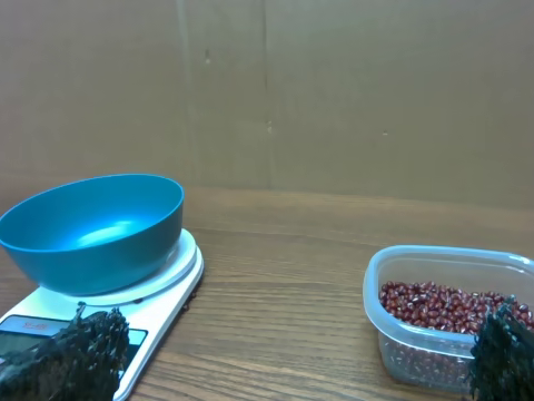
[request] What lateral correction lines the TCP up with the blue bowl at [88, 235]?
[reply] 9.9 in to the left
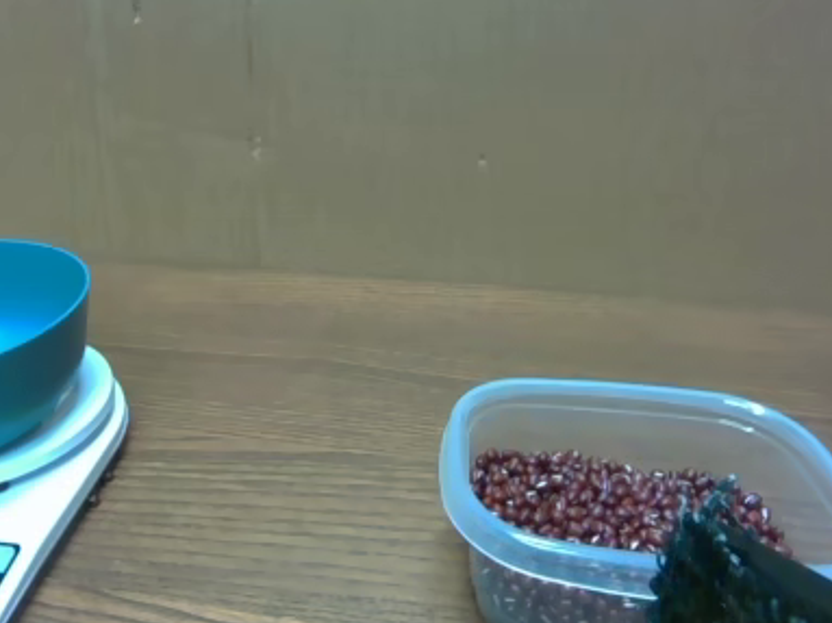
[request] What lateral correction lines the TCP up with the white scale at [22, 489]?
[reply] 5.9 in to the left
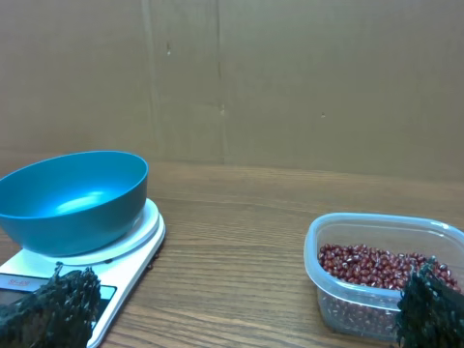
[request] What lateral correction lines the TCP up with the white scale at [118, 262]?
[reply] 5.9 in to the left
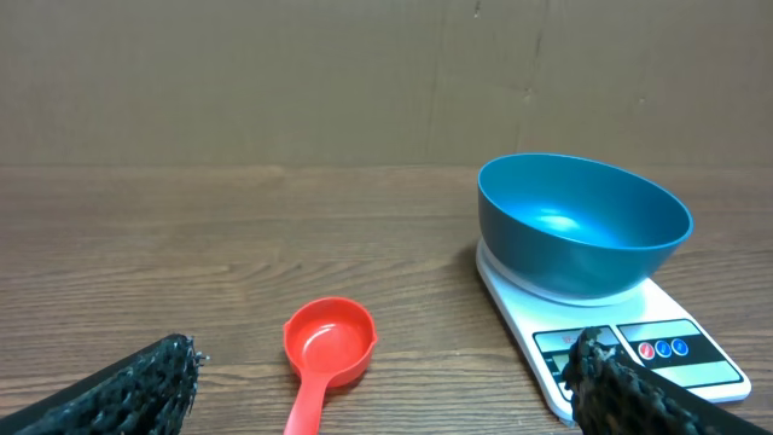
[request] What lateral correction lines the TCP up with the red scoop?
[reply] 1.7 in to the left
